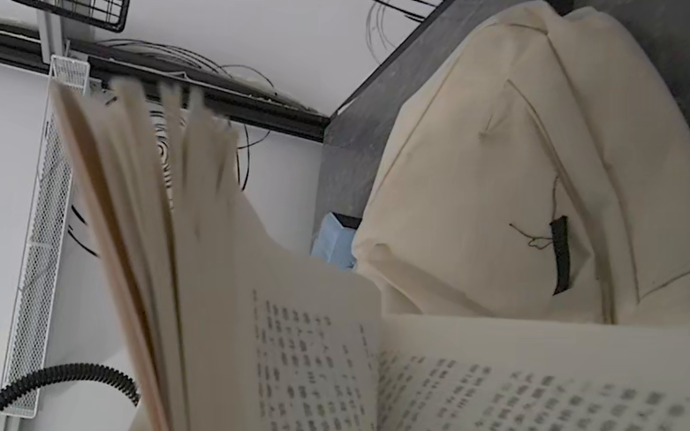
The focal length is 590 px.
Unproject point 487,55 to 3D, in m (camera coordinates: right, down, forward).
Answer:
(0.087, -0.094, 0.441)

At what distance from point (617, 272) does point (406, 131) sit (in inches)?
8.67

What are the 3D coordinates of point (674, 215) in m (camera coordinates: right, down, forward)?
(0.154, 0.004, 0.332)

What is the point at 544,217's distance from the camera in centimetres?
40.8

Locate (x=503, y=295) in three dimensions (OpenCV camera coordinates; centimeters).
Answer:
(10.2, 5.4, 43.2)

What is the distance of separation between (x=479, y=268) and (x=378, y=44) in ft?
1.43

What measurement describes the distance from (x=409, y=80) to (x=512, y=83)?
0.928ft

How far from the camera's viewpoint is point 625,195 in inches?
14.25

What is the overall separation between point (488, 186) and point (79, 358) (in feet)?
2.00

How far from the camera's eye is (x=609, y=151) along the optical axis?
1.232 ft

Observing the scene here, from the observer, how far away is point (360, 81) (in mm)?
899

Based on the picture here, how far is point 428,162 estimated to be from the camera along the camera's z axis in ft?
1.70

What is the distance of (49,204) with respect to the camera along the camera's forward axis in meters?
0.77

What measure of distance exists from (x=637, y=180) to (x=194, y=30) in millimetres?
633

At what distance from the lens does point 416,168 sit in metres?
0.53

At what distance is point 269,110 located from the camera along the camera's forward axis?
0.96 metres

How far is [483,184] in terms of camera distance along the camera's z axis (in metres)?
0.46

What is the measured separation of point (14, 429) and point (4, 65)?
1.614 ft
